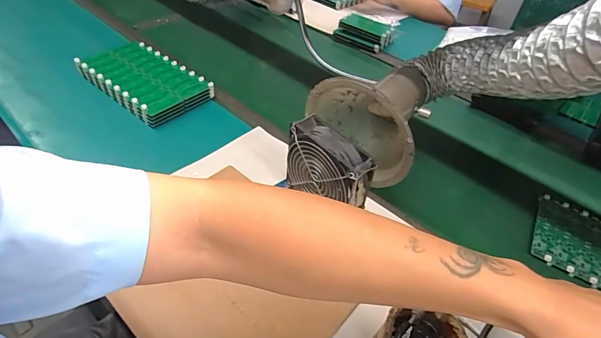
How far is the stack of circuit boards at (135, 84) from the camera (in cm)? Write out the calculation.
Edges: (73, 59), (213, 97)
Real size ≈ 28.7 cm
Apparent size = sqrt((213 - 73)^2 + (97 - 59)^2) = 145 px
Focal length ≈ 350 px
Depth = focal length * real size / apparent size = 350 * 28.7 / 145 = 69.3 cm
